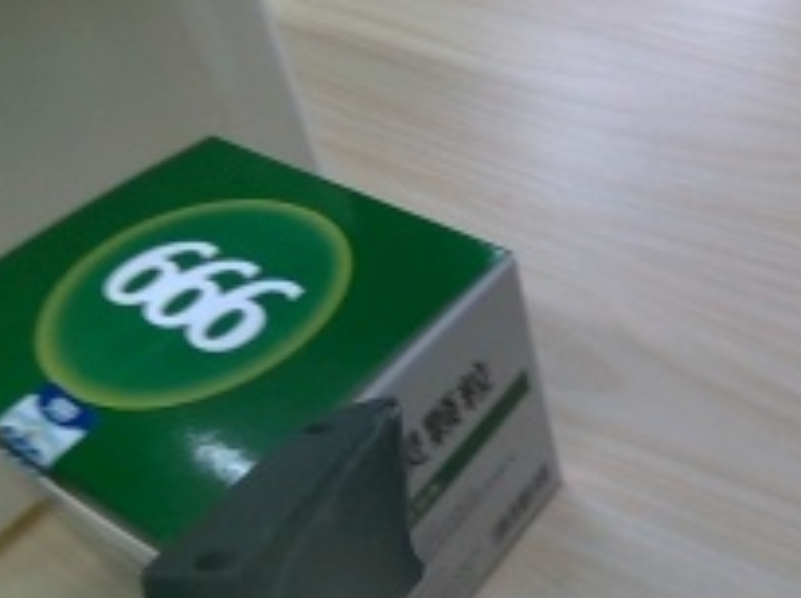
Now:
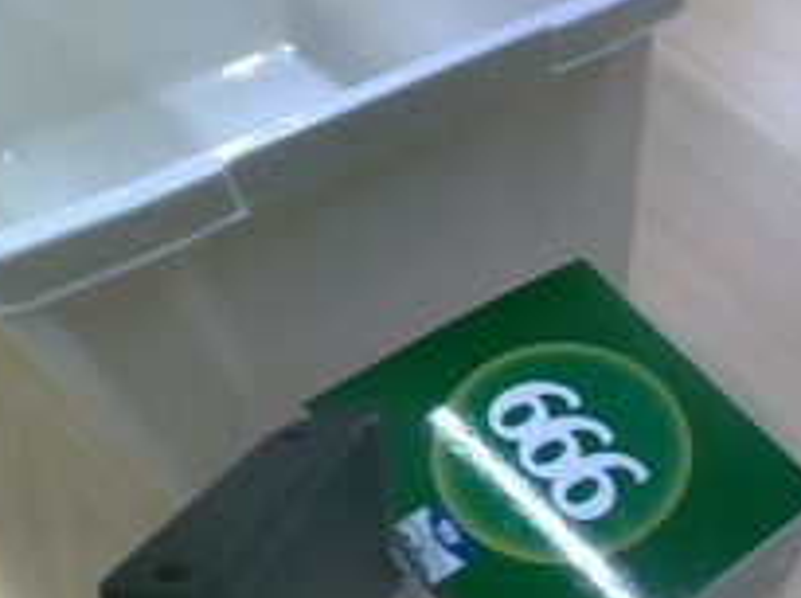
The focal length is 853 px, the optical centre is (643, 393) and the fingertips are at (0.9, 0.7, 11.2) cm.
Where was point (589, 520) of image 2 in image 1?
[235, 349]
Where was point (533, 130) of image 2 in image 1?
out of view
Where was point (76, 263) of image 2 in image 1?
out of view
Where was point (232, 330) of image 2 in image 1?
out of view
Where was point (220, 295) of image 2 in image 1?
out of view
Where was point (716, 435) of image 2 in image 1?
[380, 236]
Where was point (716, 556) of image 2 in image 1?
[392, 337]
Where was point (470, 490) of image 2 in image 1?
[87, 361]
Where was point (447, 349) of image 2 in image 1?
[52, 247]
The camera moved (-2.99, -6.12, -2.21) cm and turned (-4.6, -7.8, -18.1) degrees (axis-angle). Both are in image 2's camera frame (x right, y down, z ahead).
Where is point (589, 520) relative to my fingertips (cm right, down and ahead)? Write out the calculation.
Same point in image 1: (235, 349)
Lens distortion: small
Corrected for the turn = (235, 349) rotated by (4.6, 7.8, 18.1) degrees = (406, 182)
Disparity in y = 182 − 520 = -338 px
Pixels from centre = 182 − 393 = -211 px
Depth = (focal length × move down − pixels from centre × move ahead) / disparity = (853 × (-6.12) − (-211) × (-2.21)) / (-338) = (-5220.36 − 466.31) / (-338) = -5686.67 / (-338) = 16.8 cm
Right of the camera = (x − centre x) × depth / focal length = (589 − 643) × 16.8 / 853 = -1.1 cm
Down from the camera = (y − centre y) × depth / focal length = (520 − 393) × 16.8 / 853 = 2.5 cm
From the fingertips = (right, down, depth) − fingertips = (-1.1, 2.5, 16.8) − (0.9, 0.7, 11.2) = (-2.0, 1.8, 5.6) cm
Would the fingertips close on that exact spot? no
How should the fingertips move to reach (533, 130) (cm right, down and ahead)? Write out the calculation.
Same point in image 1: out of view, so can't triangulate
Depth ≈ 20.0 cm
Right of the camera = (x − centre x) × depth / focal length = (533 − 643) × 20.0 / 853 = -2.6 cm
Down from the camera = (y − centre y) × depth / focal length = (130 − 393) × 20.0 / 853 = -6.2 cm
From the fingertips = (right, down, depth) − fingertips = (-2.6, -6.2, 20.0) − (0.9, 0.7, 11.2) = (-3.5, -6.9, 8.8) cm
Would the fingertips close on that exact spot? no
